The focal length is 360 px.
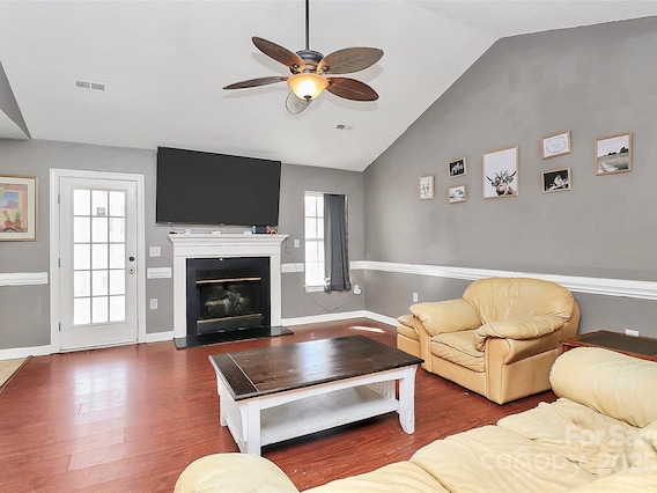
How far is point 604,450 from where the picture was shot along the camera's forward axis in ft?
4.78

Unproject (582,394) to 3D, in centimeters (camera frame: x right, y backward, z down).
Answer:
(120, -176, 70)

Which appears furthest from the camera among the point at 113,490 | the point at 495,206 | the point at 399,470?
the point at 495,206

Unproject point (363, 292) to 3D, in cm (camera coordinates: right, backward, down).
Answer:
(59, -611, 77)

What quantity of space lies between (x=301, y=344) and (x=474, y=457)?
5.51ft

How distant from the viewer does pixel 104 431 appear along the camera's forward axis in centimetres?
243

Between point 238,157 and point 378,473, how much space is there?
14.7 feet

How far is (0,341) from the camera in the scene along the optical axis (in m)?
3.87

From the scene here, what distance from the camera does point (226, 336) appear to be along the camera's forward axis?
4769mm

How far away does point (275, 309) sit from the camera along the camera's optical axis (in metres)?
5.34

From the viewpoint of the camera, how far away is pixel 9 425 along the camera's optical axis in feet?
8.10

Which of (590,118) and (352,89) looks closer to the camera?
(352,89)

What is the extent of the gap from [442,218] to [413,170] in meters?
0.85

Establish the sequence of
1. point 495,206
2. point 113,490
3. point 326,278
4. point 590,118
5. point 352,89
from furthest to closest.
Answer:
point 326,278 → point 495,206 → point 590,118 → point 352,89 → point 113,490

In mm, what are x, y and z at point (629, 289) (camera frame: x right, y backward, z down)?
(2371, -2941, 342)

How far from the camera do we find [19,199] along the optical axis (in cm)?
394

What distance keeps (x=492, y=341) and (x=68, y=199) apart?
187 inches

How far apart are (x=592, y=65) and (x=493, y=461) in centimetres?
336

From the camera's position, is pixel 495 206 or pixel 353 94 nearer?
pixel 353 94

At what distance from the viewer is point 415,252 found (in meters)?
5.03

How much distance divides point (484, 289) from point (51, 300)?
15.8ft

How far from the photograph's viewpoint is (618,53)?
9.84 ft
